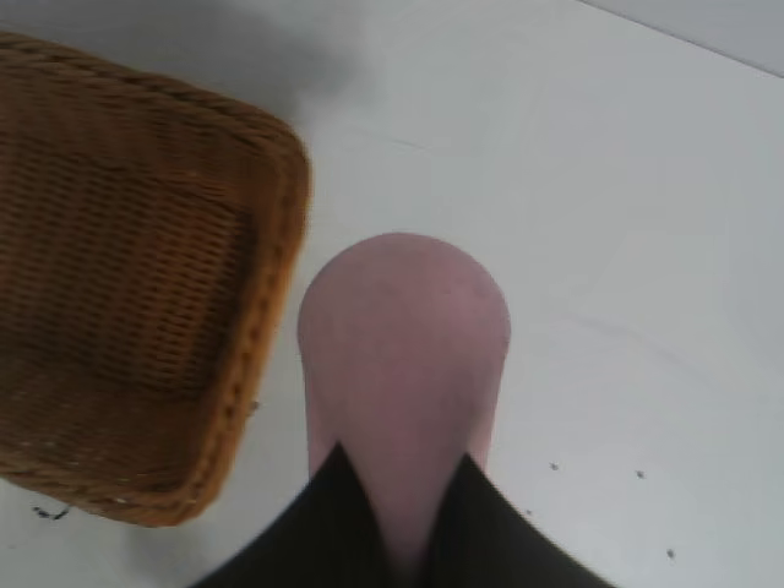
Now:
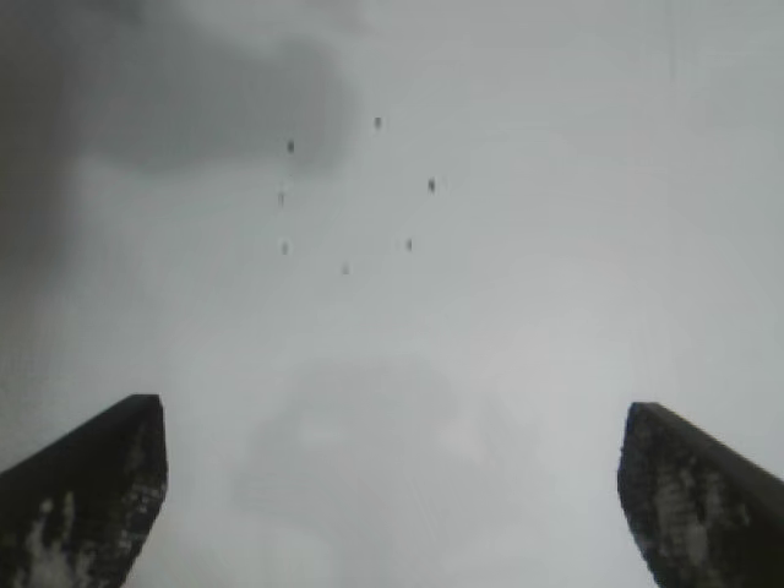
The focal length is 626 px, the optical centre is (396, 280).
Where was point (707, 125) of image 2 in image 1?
out of view
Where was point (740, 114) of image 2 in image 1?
out of view
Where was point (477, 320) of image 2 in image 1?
out of view
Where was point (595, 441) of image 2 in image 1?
out of view
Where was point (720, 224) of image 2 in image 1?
out of view
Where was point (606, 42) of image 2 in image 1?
out of view
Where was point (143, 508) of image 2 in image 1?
on the gripper
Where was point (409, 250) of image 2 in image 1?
out of view
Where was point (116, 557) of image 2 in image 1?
on the gripper
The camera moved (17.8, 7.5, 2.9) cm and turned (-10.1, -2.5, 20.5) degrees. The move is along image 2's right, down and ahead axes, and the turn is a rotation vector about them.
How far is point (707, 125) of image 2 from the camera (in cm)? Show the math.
In image 1: out of view, so can't triangulate
Depth ≈ 32.4 cm
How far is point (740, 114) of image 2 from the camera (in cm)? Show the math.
In image 1: out of view, so can't triangulate
Depth ≈ 32.3 cm
